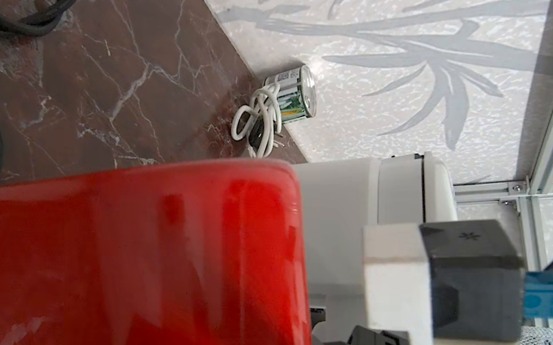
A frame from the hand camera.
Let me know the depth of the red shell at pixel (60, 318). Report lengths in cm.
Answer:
8.3 centimetres
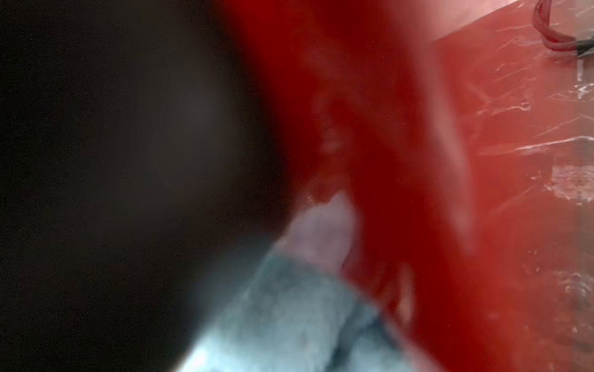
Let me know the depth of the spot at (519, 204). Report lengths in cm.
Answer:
17.3 centimetres
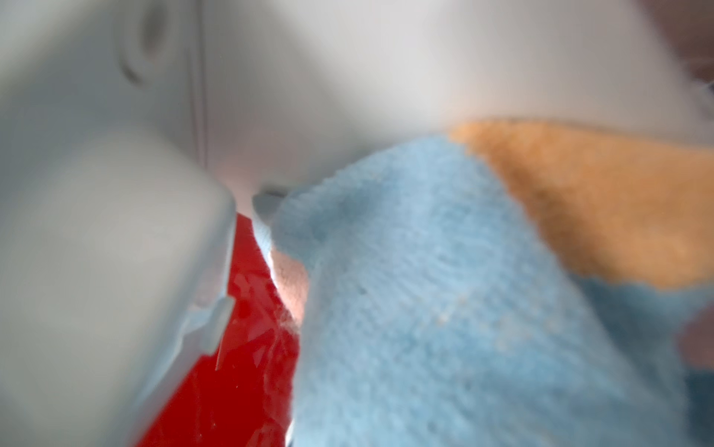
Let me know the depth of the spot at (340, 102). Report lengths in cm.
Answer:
5.5 centimetres
